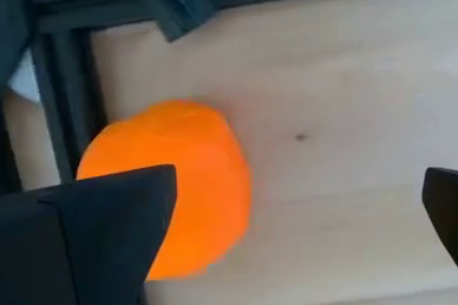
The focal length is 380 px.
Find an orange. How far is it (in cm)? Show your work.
Pixel: (177, 134)
Endpoints: (130, 118), (225, 253)
Size in pixels = √((225 − 130)² + (253 − 118)²) = 165 px
Real size ≈ 6.7 cm
Depth = focal length × real size ÷ size in pixels = 380 × 6.7 ÷ 165 = 15.4 cm
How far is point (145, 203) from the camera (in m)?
0.09
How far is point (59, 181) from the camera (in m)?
0.19
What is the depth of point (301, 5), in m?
0.19
